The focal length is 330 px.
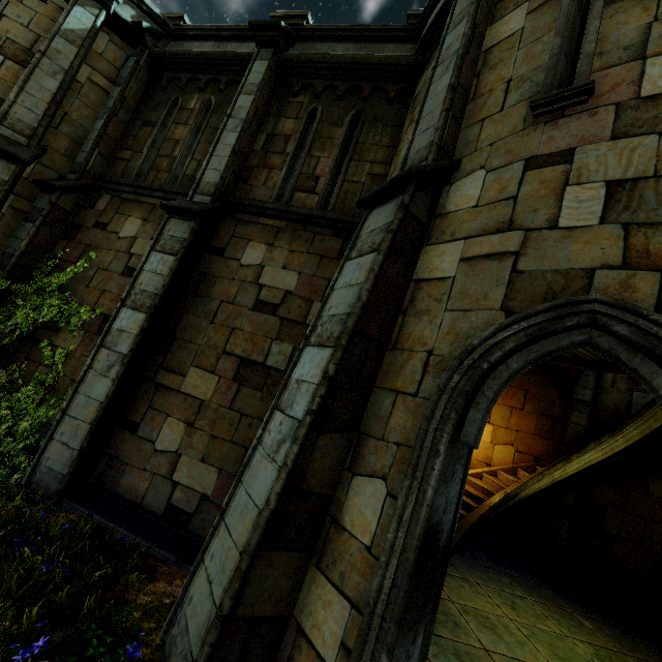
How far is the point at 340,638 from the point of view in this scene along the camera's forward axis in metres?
2.61

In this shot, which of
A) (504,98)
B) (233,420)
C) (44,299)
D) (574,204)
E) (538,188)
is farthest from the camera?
(44,299)

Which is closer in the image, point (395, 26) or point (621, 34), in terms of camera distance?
point (621, 34)

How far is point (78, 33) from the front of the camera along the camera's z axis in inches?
288

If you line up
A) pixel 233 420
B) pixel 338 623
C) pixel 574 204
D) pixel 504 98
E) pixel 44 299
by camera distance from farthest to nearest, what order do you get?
pixel 44 299, pixel 233 420, pixel 504 98, pixel 574 204, pixel 338 623

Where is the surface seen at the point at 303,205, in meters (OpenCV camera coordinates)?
(-0.54, -2.48, 6.52)

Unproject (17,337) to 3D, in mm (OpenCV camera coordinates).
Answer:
(-6298, 135, 6641)

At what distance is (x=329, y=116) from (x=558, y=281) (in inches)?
245

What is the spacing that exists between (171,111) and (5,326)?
6.02 m

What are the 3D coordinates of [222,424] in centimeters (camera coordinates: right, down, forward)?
(-172, 149, 526)

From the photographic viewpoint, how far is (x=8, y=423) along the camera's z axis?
5535mm

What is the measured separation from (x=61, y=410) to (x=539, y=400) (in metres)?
11.9

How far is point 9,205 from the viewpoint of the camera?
6.90 metres

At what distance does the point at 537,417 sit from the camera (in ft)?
33.4

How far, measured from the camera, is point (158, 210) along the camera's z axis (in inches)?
282

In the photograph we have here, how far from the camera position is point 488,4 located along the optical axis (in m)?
4.65

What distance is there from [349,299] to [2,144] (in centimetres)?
792

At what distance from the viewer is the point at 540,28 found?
3.89m

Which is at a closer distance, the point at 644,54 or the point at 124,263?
the point at 644,54

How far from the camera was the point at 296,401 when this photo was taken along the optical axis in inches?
133

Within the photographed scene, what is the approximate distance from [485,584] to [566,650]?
169 centimetres

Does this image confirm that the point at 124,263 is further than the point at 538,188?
Yes

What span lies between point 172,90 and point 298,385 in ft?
28.9
